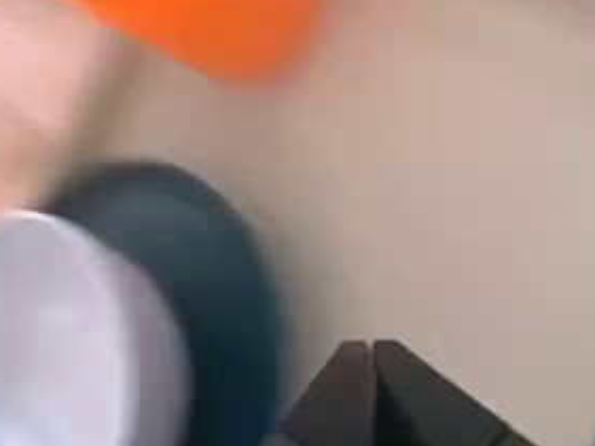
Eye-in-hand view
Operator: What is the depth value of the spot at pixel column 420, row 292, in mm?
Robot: The distance between the lens and the spot at pixel column 420, row 292 is 267 mm.
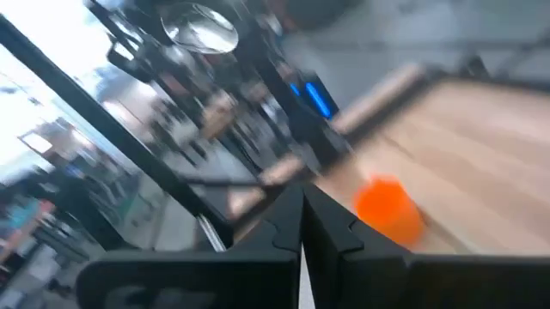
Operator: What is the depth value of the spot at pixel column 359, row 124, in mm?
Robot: The distance between the lens and the spot at pixel column 359, row 124 is 781 mm.
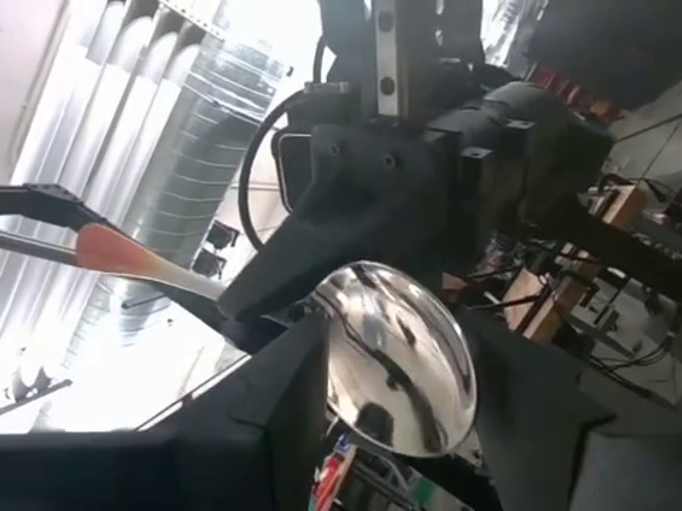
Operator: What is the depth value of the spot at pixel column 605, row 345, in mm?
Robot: The distance between the lens and the spot at pixel column 605, row 345 is 2795 mm.
